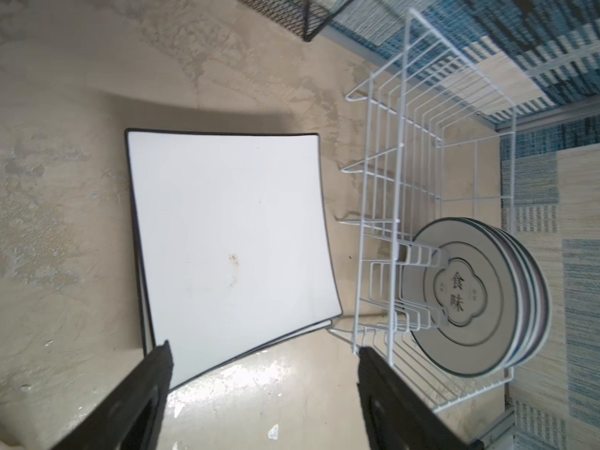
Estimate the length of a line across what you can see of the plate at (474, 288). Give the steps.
Real span ≈ 13.5 cm
Edges: (417, 302), (519, 290)
Span in the image = √((519 − 417)² + (302 − 290)²) = 103 px
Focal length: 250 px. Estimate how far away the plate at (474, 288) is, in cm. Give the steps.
Depth = focal length × real span ÷ span in the image = 250 × 13.5 ÷ 103 = 32.8 cm
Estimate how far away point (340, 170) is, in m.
0.39
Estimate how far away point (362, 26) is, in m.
0.42
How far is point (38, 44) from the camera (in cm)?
22.0
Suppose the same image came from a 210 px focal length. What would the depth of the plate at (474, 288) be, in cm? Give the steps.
Depth = focal length × real span ÷ span in the image = 210 × 13.5 ÷ 103 = 27.5 cm
